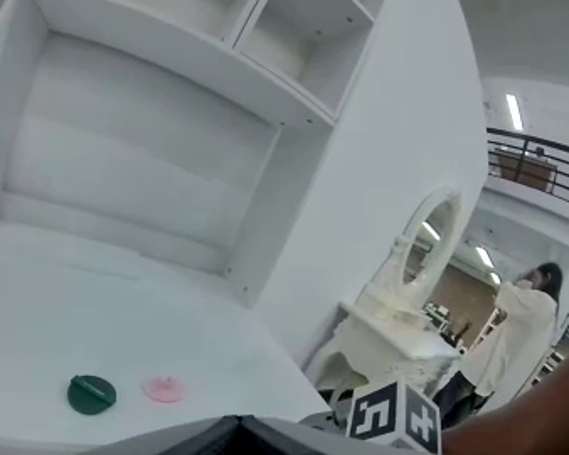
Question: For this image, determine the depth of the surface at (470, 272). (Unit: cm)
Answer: 546.7 cm

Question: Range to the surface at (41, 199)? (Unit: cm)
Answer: 49.4 cm

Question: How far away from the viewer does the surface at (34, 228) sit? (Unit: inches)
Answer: 18.5 in

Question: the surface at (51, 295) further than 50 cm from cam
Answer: no

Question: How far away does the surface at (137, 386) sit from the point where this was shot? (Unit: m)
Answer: 0.238 m

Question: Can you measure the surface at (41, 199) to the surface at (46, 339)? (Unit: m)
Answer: 0.478 m

